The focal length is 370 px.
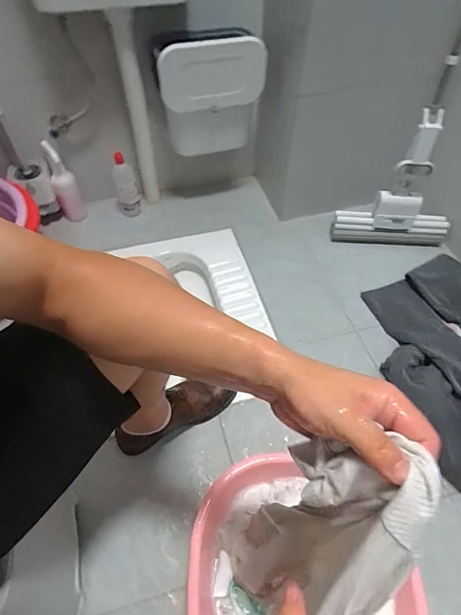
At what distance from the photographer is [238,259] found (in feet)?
3.651

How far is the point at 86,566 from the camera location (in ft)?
2.159

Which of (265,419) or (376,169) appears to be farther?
(376,169)

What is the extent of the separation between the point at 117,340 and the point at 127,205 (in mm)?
934

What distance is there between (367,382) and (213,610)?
53.1cm

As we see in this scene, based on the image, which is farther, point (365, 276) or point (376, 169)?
point (376, 169)

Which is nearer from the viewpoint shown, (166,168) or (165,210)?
(166,168)

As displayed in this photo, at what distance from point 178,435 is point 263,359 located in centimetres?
57.3

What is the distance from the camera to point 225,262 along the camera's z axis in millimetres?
1102

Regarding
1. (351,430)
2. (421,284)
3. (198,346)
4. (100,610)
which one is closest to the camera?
(351,430)

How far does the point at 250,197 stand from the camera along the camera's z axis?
1.296 meters

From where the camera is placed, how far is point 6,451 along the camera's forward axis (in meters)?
0.425

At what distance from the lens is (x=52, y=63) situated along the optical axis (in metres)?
0.878

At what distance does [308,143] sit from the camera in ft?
4.360

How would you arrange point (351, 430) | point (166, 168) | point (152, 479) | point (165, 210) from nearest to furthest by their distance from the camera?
point (351, 430), point (152, 479), point (166, 168), point (165, 210)

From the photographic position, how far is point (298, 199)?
1667 millimetres

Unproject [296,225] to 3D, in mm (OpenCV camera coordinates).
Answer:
(211, -261, 1181)

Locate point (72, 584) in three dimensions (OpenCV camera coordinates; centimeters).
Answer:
(-26.6, 46.7, 62.1)

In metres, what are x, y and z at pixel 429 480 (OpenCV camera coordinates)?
(0.126, 0.110, 0.233)

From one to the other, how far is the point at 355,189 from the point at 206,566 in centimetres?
138.7

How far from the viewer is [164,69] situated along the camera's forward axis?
85.3 centimetres

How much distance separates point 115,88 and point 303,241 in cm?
66.8

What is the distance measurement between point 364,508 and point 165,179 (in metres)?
1.091
